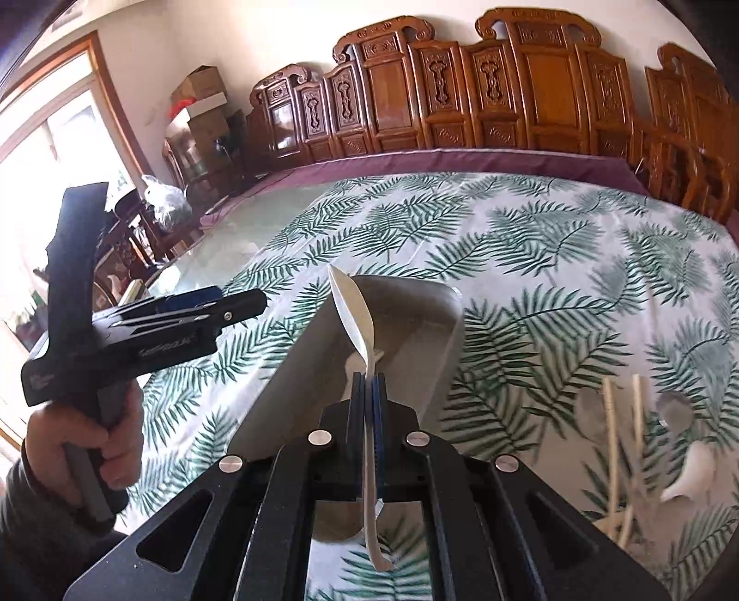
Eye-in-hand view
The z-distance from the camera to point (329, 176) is 110 centimetres.
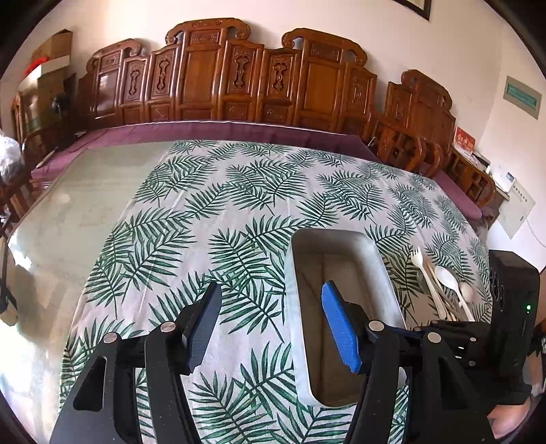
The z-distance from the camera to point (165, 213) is 32 centimetres.
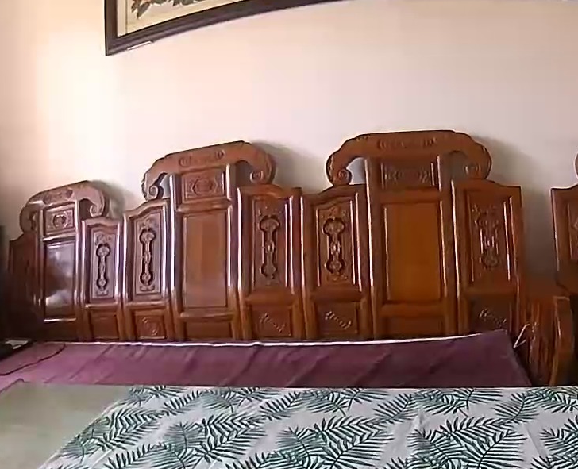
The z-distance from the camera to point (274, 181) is 169 centimetres.
